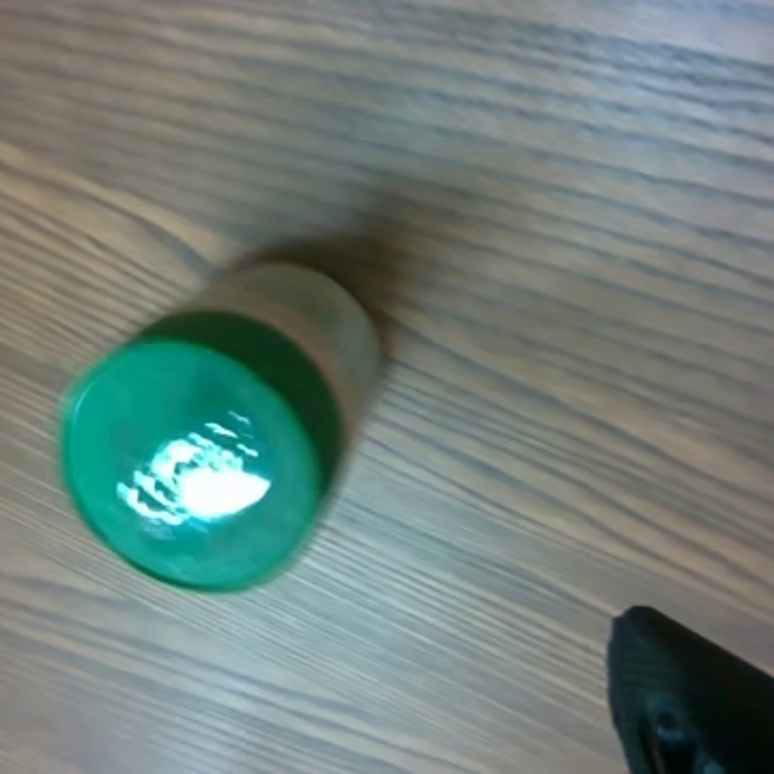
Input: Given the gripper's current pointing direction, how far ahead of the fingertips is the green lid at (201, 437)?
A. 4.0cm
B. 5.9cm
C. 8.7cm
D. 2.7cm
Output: B
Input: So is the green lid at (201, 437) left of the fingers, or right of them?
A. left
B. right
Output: A
